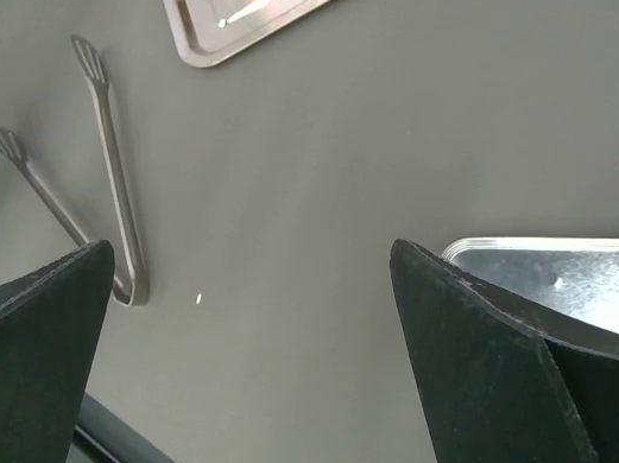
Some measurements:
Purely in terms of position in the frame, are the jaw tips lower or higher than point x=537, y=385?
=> higher
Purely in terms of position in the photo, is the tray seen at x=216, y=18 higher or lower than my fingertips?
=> higher
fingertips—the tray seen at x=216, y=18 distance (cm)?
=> 34 centimeters
